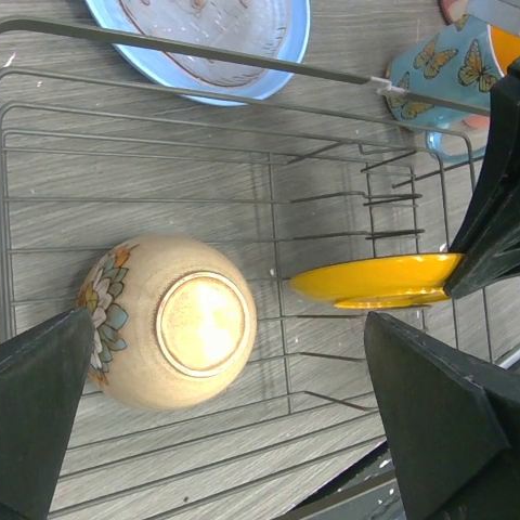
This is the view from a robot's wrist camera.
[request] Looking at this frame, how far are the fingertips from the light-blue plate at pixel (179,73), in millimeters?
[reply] 244 millimeters.
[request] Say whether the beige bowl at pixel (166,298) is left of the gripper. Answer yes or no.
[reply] Yes.
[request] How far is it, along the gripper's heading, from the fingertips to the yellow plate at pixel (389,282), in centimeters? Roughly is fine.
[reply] 9 centimeters.
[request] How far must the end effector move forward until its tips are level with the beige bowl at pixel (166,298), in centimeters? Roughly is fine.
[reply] 6 centimeters.
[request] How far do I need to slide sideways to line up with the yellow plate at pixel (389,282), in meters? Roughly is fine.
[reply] Right: 0.10 meters.
